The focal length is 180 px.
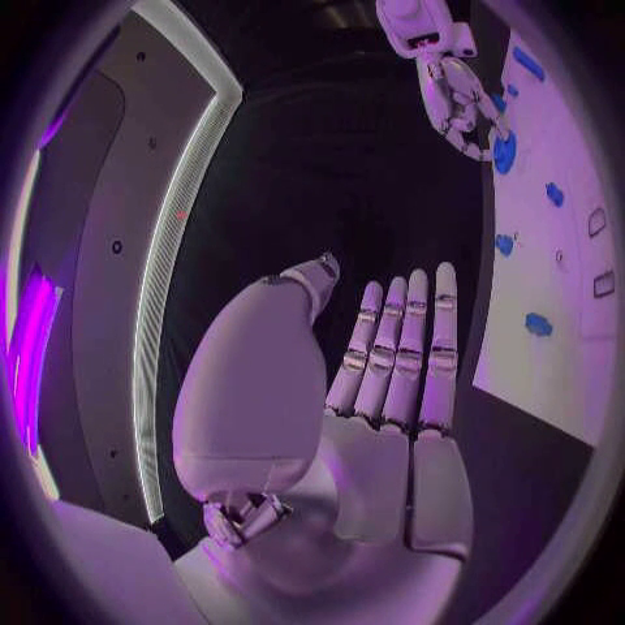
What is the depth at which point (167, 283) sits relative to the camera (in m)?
0.878

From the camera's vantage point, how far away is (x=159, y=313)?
0.861 metres

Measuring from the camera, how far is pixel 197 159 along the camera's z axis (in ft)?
2.881
